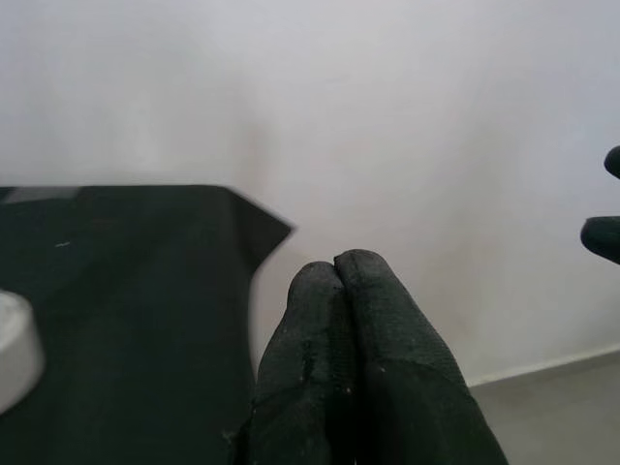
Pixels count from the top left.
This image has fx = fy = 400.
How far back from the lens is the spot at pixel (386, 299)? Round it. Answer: 3 in, roughly.
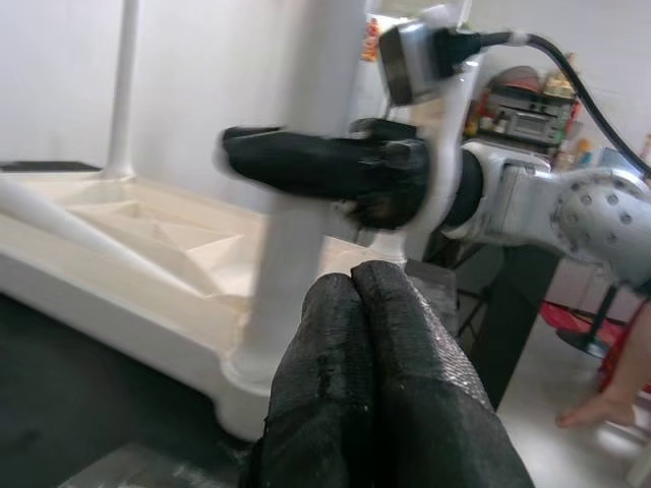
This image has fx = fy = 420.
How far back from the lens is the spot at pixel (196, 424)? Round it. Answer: 9 in, roughly.
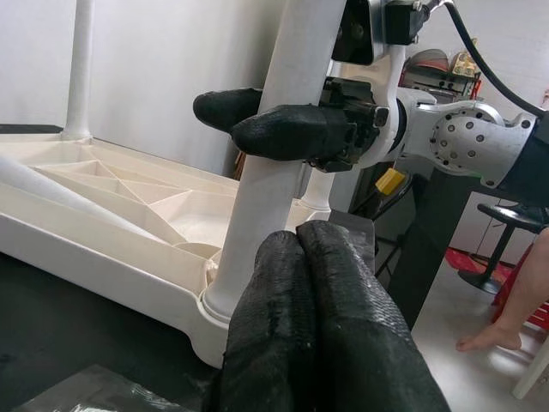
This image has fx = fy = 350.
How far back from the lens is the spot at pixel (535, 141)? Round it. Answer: 10 in, roughly.
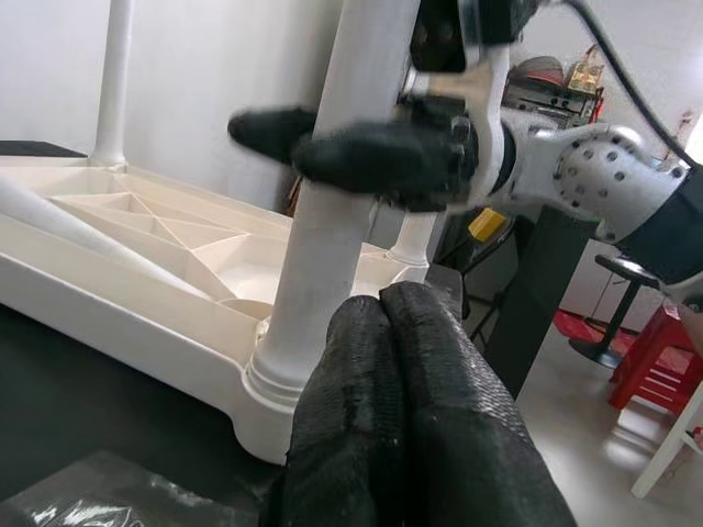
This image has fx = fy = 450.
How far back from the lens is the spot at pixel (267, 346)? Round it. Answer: 9 in, roughly.
